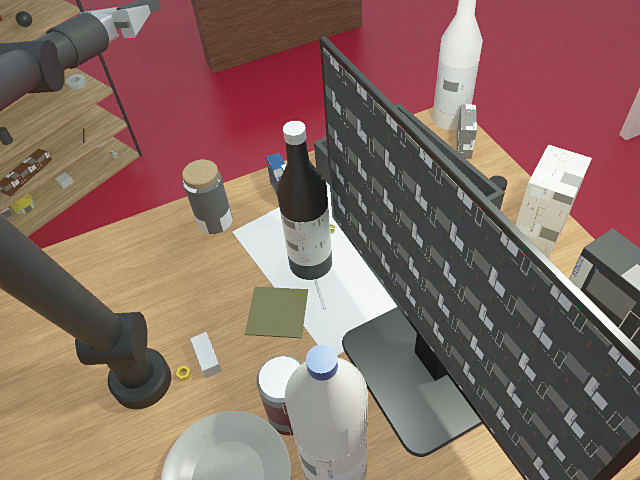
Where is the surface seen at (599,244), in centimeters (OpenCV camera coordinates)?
(35.8, 0.6, 74.2)

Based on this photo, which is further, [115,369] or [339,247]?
[339,247]

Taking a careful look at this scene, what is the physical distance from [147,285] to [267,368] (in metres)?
0.350

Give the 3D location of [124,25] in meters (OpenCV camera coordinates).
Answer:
(-0.301, -0.330, 0.890)

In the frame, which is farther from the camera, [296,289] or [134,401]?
[296,289]

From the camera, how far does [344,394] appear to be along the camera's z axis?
573 mm

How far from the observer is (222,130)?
2338 mm

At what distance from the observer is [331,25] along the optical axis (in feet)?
8.776

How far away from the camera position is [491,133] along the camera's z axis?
2.226 meters

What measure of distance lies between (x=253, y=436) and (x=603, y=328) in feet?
1.745

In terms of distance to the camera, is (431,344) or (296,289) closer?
(431,344)

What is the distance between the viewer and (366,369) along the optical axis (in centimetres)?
86.5

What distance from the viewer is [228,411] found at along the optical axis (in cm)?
82.7

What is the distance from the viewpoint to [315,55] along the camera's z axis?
8.625 feet

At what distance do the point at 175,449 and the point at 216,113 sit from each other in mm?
1820

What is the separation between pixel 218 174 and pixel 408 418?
1.643ft

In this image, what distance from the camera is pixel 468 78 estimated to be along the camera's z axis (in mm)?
1111
